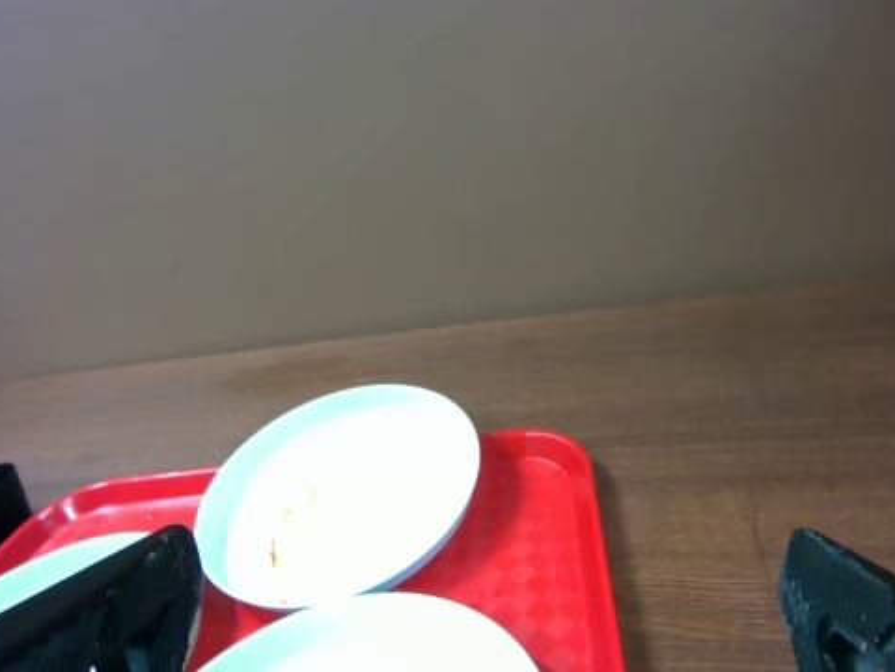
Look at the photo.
<question>Euclidean distance, fingertips → the red tray at 543,532? Roughly is fine.</question>
<answer>approximately 27 cm</answer>
